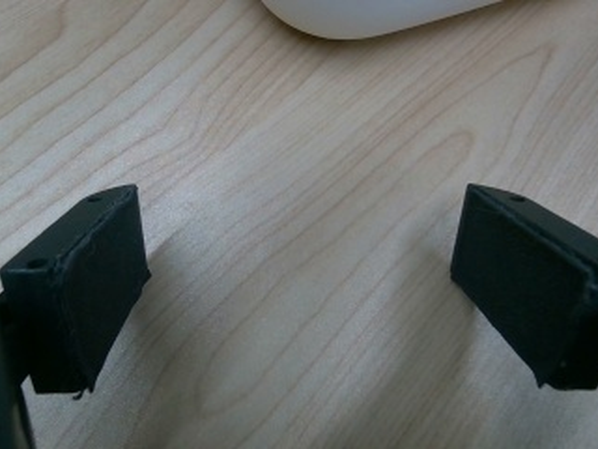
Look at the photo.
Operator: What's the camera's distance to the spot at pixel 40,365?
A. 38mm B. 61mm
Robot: B.
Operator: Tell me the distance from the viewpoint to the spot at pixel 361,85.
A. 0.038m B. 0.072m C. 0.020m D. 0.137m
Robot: D.
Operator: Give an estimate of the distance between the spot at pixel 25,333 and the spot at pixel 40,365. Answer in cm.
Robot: 0.6cm.
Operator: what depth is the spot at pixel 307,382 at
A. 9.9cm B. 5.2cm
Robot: A.
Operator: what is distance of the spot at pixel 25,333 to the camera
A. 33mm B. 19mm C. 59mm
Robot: C.
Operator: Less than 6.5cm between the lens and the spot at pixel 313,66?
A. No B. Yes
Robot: A.
